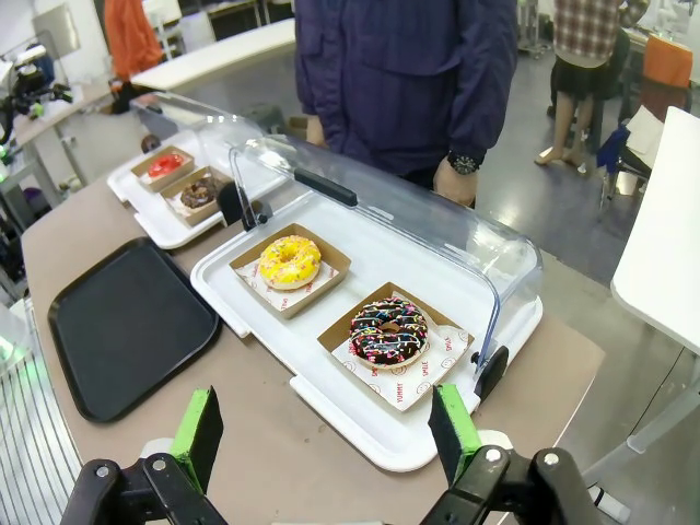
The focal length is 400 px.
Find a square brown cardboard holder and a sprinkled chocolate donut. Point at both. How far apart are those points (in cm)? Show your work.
Square brown cardboard holder: at (334, 257), depth ~ 58.2 cm
Sprinkled chocolate donut: at (389, 328), depth ~ 46.1 cm
Gap across the image ~ 11.3 cm
Depth gap = 58.2 - 46.1 = 12.1 cm
Distance = sqrt(gap across the image**2 + depth gap**2) = sqrt(11.3**2 + 12.1**2) = 16.6 cm
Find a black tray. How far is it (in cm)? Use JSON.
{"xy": [132, 322], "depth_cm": 56.1}
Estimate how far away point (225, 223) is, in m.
0.703
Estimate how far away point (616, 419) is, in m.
1.136
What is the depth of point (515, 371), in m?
0.444
